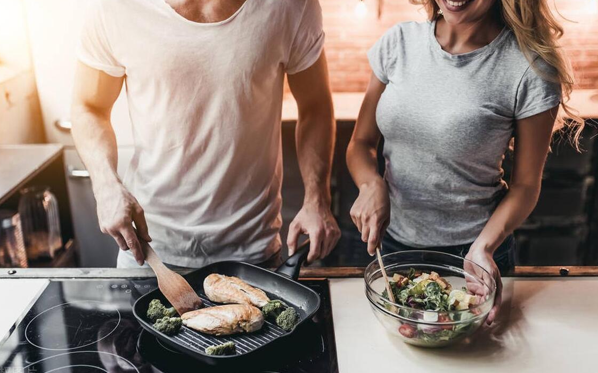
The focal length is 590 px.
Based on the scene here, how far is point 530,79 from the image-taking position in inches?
51.2

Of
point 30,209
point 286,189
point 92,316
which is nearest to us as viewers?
point 92,316

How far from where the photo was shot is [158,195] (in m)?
1.49

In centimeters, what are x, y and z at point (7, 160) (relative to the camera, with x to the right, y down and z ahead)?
(-124, -11, 252)

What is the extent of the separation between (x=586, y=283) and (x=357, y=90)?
2.44 m

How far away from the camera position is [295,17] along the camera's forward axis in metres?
1.41

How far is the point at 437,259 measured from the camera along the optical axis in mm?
1262

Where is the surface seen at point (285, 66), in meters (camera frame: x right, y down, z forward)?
(-0.03, -0.30, 1.47)

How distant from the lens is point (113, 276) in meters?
1.30

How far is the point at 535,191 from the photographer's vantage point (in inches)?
53.3

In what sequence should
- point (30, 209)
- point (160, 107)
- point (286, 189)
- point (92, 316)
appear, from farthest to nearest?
point (286, 189) > point (30, 209) > point (160, 107) > point (92, 316)

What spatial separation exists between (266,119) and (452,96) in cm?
45

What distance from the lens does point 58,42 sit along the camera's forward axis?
9.84 feet

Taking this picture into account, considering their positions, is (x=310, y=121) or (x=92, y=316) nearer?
(x=92, y=316)

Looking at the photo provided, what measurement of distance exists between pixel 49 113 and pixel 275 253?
2097mm

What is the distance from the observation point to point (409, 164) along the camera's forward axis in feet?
4.89

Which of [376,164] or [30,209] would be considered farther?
[30,209]

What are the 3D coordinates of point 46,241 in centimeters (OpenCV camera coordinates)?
(-117, 25, 276)

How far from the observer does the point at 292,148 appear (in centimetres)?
305

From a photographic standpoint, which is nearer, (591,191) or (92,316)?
(92,316)

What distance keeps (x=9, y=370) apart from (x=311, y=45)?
0.95 m

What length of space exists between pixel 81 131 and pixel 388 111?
754 millimetres

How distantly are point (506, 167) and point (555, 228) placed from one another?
0.55 meters
